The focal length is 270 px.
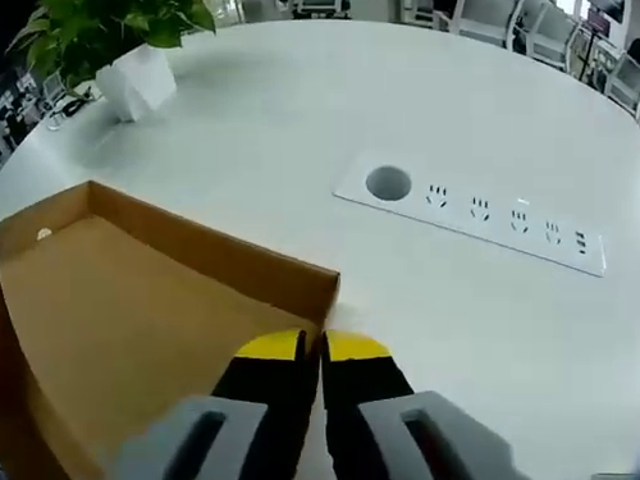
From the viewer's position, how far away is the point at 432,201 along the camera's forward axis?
0.219 metres

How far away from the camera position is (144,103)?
1.159 feet

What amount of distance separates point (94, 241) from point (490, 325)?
14.15 inches

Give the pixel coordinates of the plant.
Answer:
[113,12]

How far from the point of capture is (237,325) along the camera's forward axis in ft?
0.529

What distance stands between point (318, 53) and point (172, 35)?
270mm

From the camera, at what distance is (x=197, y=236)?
0.556 feet

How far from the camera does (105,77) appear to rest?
0.266 m

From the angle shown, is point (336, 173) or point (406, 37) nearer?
point (336, 173)

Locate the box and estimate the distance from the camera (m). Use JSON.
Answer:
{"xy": [145, 319], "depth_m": 0.161}

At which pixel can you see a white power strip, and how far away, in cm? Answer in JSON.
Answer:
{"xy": [478, 216], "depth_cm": 20.6}

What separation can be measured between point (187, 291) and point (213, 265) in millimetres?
30

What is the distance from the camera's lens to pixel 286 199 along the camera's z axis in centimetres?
23.7

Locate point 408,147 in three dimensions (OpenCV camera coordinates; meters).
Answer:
(0.093, -0.093, 0.256)

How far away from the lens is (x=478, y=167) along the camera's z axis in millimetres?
234

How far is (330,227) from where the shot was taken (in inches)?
8.53

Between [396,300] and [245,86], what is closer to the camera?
[396,300]

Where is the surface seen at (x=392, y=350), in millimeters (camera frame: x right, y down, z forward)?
(47, 73, 163)

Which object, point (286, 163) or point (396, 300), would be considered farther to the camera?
point (286, 163)

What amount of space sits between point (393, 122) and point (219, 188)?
8.13 inches
